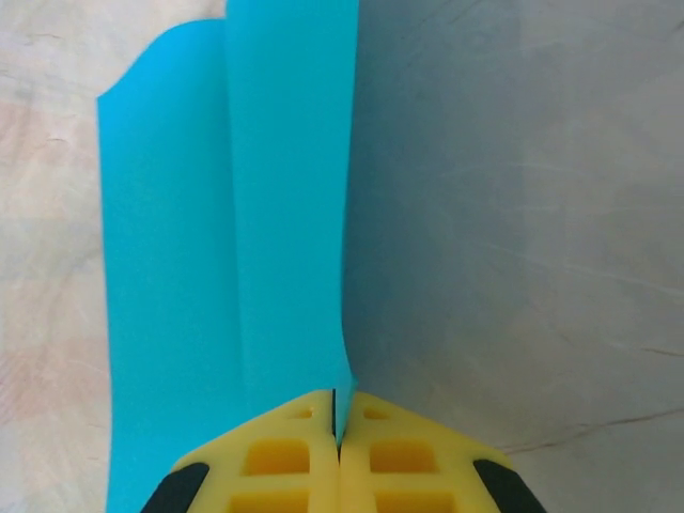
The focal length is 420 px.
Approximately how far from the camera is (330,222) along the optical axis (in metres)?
0.117

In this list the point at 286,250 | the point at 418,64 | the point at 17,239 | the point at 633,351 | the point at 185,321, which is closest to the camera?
the point at 633,351

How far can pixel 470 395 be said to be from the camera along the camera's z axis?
9.4cm

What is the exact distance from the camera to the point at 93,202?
201 millimetres

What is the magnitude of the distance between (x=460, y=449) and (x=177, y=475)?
0.043 meters

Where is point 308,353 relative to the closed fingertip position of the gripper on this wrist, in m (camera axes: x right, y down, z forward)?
(-0.009, -0.007, 0.030)

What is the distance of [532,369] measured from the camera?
8.6 cm

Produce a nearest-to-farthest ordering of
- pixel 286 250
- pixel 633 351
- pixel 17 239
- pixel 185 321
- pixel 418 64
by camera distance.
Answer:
pixel 633 351 < pixel 418 64 < pixel 286 250 < pixel 185 321 < pixel 17 239

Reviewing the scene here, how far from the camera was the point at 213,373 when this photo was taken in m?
0.148

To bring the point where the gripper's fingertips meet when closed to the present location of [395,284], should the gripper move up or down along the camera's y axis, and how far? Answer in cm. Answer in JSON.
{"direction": "up", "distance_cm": 2.8}

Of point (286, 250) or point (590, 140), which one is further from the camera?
point (286, 250)

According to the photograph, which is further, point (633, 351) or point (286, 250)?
point (286, 250)

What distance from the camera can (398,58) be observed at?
0.102 m

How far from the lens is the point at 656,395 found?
0.242 feet

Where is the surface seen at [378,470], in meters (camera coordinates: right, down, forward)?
(0.007, 0.035, 0.069)

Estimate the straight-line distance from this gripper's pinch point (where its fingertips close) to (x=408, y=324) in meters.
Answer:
0.027

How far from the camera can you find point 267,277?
13.0 centimetres

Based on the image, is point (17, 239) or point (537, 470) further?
point (17, 239)

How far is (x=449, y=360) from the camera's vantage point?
0.317ft

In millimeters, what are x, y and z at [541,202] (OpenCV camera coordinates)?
(41, -11, 84)

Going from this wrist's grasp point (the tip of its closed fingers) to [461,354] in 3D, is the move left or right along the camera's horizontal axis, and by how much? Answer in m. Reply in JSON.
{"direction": "right", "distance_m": 0.028}

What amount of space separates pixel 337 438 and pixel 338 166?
71 millimetres

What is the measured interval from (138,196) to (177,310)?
0.052m

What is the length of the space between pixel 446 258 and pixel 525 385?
32 millimetres

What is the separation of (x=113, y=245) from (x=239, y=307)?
0.087 metres

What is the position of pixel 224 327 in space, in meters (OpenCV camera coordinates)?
(-0.038, 0.024, 0.143)

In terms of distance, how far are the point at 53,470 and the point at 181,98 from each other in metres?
0.232
